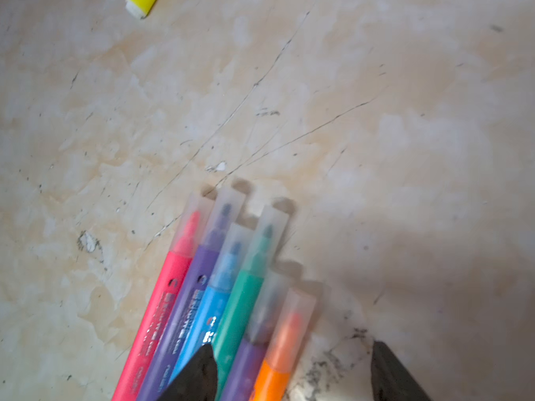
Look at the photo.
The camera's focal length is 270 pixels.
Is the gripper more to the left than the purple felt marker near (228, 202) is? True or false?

false

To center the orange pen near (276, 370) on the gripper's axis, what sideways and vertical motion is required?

0.009 m left, 0.038 m down

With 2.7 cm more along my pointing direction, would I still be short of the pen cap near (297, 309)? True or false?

true

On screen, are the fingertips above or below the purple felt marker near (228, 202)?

below

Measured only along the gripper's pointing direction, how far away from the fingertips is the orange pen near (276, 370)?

0.023 m

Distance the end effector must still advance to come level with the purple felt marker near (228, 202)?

0.083 m

